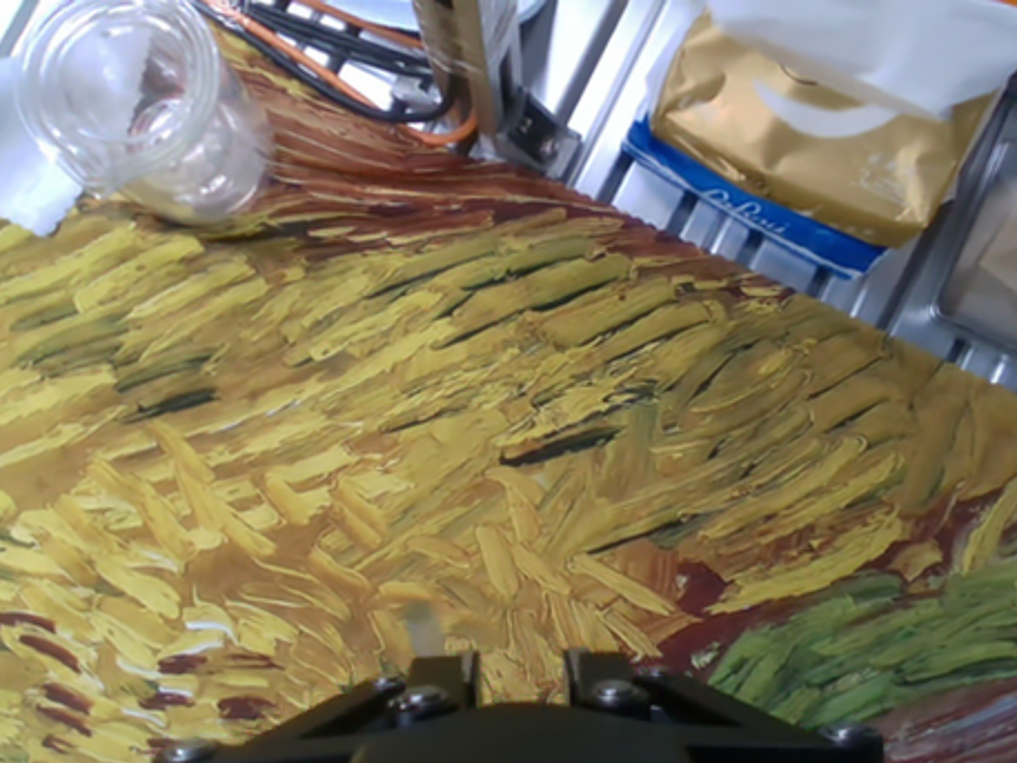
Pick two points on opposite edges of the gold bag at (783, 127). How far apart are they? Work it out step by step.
Actual size ≈ 13.1 cm
Endpoints: (661, 94), (953, 175)
Size in the image = √((953 - 661)² + (175 - 94)²) = 303 px
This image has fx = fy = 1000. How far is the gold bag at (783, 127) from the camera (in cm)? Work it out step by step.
Distance = focal length · actual size / size in the image = 1000 · 13.1 / 303 = 43.2 cm
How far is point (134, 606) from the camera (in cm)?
50.8
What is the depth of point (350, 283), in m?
0.515
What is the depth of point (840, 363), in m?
0.517
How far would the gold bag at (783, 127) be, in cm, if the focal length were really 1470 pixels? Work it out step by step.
Distance = focal length · actual size / size in the image = 1470 · 13.1 / 303 = 63.6 cm
